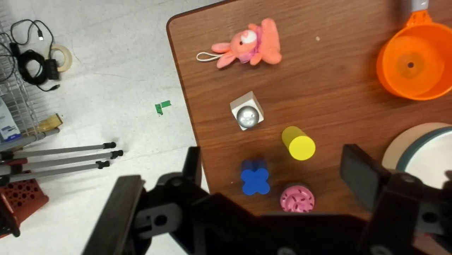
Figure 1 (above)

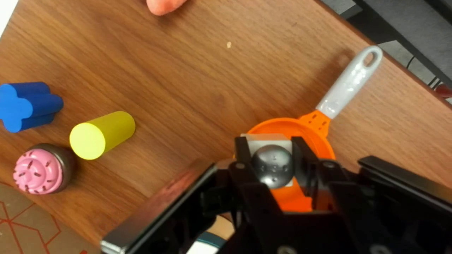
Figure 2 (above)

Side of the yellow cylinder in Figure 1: right.
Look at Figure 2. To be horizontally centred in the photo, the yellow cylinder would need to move right.
